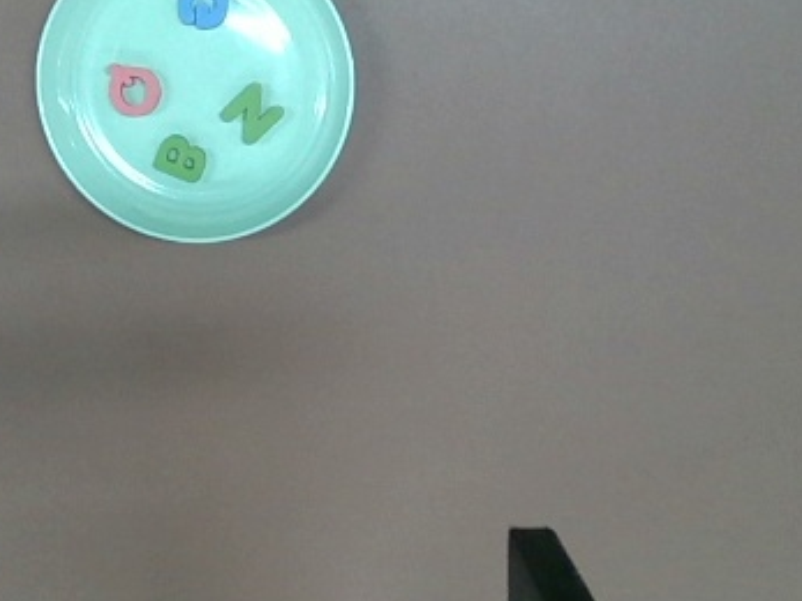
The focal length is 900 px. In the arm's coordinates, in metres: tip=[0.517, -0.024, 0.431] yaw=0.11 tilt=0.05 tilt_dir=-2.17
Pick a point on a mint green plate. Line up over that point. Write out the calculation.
Mint green plate: at (192, 61)
Going straight down, the gripper lands at: (302, 209)
Gap right in the picture ≈ -0.070 m
Gap up in the picture ≈ 0.097 m
Picture right, in the arm's axes = (cos(yaw), sin(yaw)) = (cos(0.11), sin(0.11)) = (0.994, 0.110)
Picture up, in the arm's axes = (-sin(yaw), cos(yaw)) = (-0.110, 0.994)
Move = gap right × picture right + gap up × picture up = -0.070 × (0.994, 0.110) + 0.097 × (-0.110, 0.994) = (-0.080, 0.089) m
Target = tip + move = (0.517, -0.024) + (-0.080, 0.089) = (0.437, 0.065) m
Length of the move = √((-0.080)² + 0.089²) = 0.120 m
Lined up before the move (within 0.02 m)? 0.120 ≥ 0.02, so no
